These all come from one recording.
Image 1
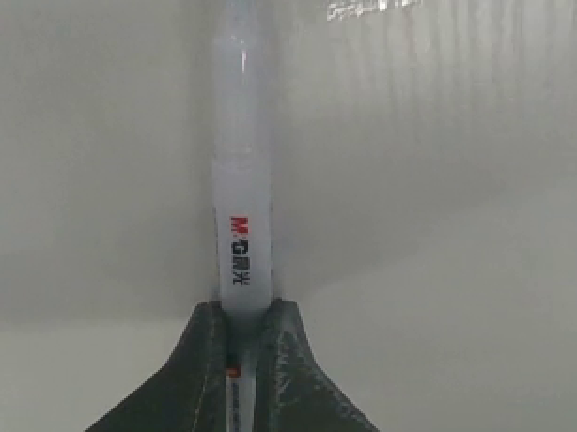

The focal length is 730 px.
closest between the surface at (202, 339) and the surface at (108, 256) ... The surface at (202, 339)
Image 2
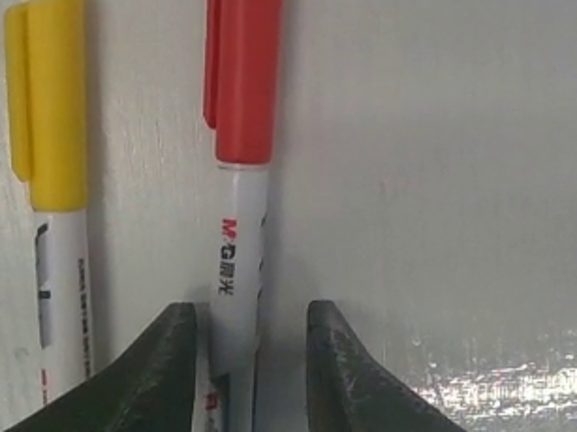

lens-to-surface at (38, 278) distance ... 143 mm
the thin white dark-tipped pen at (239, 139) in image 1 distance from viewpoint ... 117 mm
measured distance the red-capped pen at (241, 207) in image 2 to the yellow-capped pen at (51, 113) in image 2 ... 39 mm
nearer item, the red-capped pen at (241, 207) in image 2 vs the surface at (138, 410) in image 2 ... The surface at (138, 410) in image 2
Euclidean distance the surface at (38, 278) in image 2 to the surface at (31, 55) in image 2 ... 43 mm
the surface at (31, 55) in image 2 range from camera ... 133 mm
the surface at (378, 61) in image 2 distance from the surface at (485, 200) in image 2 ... 35 mm
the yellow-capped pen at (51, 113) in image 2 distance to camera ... 135 mm
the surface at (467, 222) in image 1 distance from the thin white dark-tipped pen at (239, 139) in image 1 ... 56 mm
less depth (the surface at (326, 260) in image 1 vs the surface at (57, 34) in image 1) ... The surface at (57, 34) in image 1
